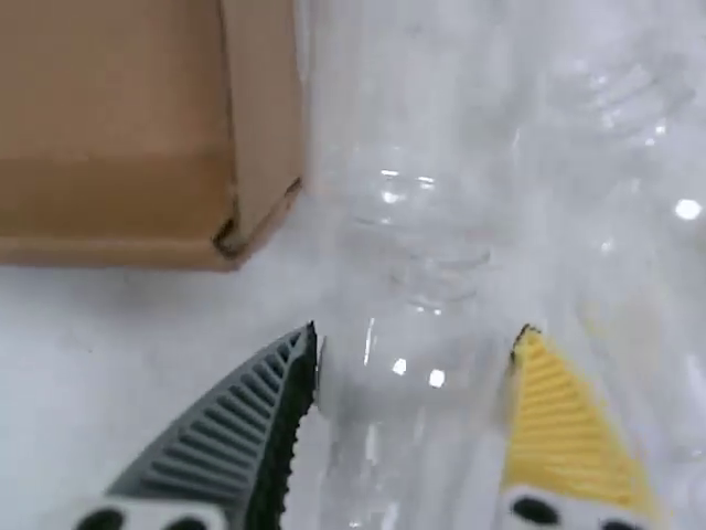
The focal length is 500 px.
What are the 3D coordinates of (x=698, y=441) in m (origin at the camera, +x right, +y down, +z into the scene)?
(0.093, 0.047, 0.134)

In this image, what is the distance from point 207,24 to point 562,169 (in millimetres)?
85

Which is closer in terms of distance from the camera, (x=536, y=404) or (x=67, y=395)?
(x=536, y=404)

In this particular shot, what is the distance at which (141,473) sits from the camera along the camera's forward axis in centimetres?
8.1

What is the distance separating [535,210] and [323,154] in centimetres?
5.2

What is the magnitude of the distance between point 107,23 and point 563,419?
0.127 m

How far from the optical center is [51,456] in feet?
0.527

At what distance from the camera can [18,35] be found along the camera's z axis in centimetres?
11.3

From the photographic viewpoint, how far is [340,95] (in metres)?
0.116

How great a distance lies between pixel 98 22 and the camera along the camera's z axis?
111 mm

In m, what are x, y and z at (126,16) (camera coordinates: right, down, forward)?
(-0.050, -0.055, 0.110)

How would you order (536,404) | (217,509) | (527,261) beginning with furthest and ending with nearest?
(527,261), (536,404), (217,509)

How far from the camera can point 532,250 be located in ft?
0.401

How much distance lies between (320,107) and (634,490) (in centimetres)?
9.8

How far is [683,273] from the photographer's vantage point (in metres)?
0.120

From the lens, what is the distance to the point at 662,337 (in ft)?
0.412

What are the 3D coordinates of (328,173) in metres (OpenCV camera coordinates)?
(-0.006, -0.023, 0.121)

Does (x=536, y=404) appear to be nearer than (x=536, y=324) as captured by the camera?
Yes

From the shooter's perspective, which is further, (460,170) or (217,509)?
(460,170)

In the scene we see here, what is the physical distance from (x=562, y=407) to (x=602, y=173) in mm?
54

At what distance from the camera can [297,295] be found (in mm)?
132

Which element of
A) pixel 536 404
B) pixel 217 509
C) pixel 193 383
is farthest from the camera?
pixel 193 383
